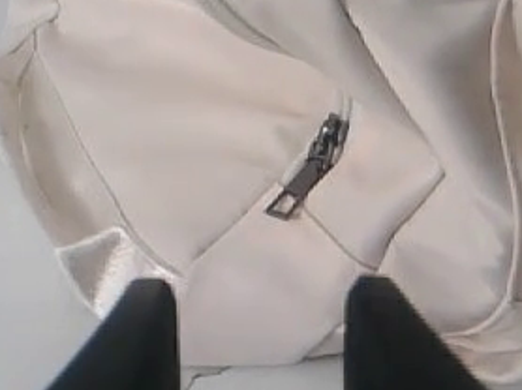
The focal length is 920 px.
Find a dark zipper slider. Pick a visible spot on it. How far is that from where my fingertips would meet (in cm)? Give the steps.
Where the fingertips would meet: at (257, 344), depth: about 12.0 cm
Dark zipper slider: at (325, 149), depth: about 29.7 cm
Ahead = object depth - fingertip depth = 29.7 - 12.0 = 17.7 cm
Right of the fingertips: about 2.5 cm
Down from the fingertips: about -1.5 cm
Total distance = sqrt(ahead^2 + right^2 + down^2) = sqrt(17.7^2 + 2.5^2 + (-1.5)^2) = 17.9 cm
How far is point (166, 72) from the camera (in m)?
0.355
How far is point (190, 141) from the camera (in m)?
0.338
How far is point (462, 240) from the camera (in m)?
0.254
